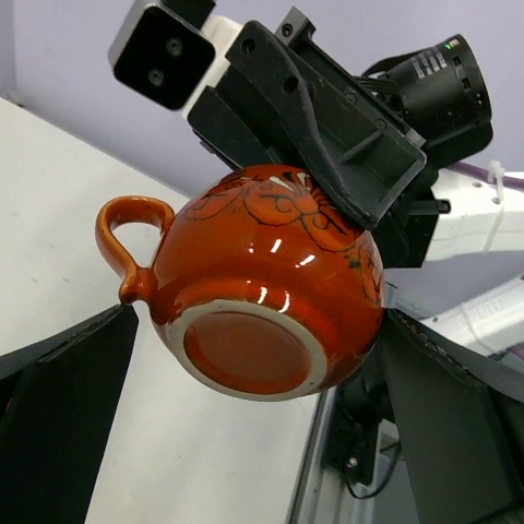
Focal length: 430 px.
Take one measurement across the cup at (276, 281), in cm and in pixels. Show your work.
True size ≈ 7.6 cm
Edges: (149, 311), (379, 257)
Size in pixels = √((379 − 149)² + (311 − 257)²) = 236 px
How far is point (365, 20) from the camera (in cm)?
55.7
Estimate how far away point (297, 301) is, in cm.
11.8
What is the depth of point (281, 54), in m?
0.18
